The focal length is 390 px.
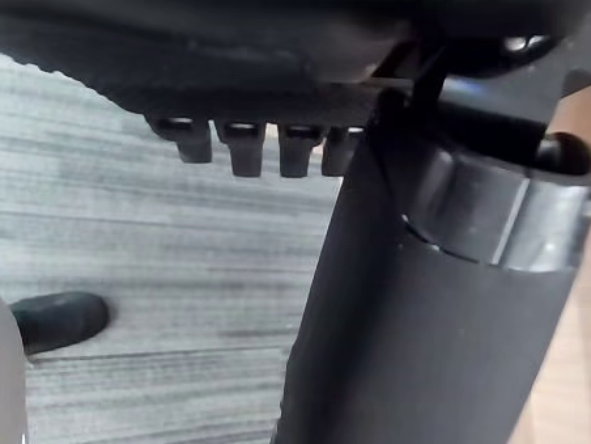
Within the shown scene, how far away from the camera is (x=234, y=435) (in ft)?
1.941

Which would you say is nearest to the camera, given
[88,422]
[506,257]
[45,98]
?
[506,257]

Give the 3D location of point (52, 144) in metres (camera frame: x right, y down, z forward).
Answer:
(-0.350, -0.111, 0.580)

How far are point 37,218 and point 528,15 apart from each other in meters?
0.638

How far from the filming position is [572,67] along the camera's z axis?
0.062 meters

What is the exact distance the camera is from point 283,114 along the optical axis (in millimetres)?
96

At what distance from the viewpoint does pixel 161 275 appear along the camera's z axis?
59.8 cm

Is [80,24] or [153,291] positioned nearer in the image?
[80,24]

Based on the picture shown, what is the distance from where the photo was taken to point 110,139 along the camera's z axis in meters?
0.611

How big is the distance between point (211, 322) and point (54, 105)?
15.60 inches

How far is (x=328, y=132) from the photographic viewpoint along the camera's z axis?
0.131m

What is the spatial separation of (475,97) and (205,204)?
619 millimetres

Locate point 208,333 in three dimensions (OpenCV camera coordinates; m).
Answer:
(-0.135, 0.173, 0.607)

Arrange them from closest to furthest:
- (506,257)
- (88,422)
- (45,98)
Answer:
(506,257), (88,422), (45,98)

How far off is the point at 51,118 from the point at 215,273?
0.326 metres

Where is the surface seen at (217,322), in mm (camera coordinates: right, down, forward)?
(-123, 159, 616)

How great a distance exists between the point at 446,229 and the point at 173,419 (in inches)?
24.66

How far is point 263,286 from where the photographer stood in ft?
2.149

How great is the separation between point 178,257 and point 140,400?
209 millimetres

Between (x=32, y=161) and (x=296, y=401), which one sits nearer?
(x=296, y=401)

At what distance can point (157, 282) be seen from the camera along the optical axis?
0.595 metres

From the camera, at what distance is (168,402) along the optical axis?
1.861 feet
